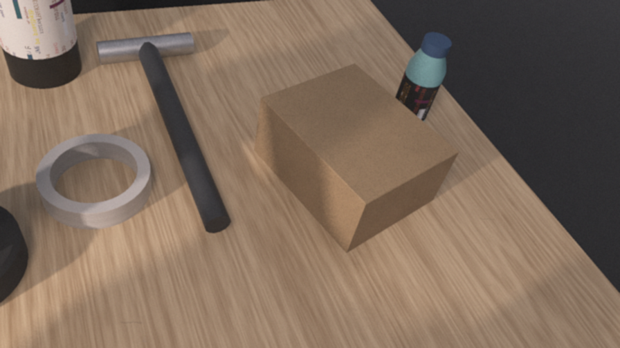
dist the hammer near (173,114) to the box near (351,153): 19.8 cm.
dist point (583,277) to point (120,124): 50.5 cm.
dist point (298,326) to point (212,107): 28.1 cm.
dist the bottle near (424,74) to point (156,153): 29.9 cm.
